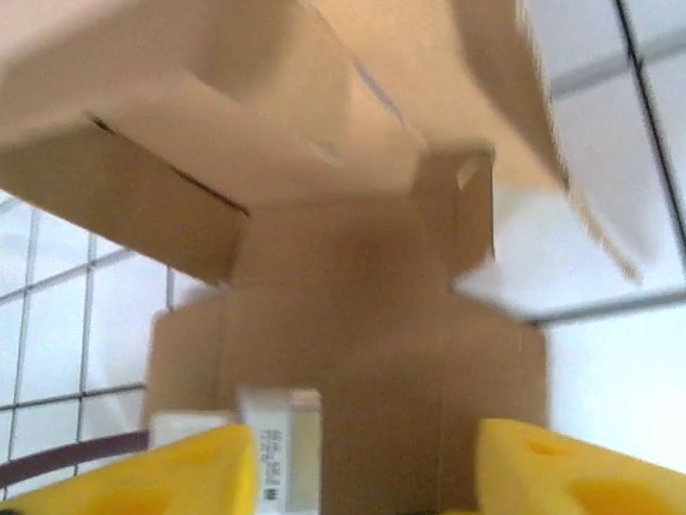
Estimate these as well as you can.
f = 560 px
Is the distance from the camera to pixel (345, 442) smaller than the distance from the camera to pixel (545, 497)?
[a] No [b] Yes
a
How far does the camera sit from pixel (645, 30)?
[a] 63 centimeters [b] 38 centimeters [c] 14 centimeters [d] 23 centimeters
d
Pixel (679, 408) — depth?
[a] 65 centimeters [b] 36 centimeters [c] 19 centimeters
c
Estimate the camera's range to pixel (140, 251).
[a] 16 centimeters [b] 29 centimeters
b
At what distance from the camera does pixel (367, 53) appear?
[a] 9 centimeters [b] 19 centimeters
b
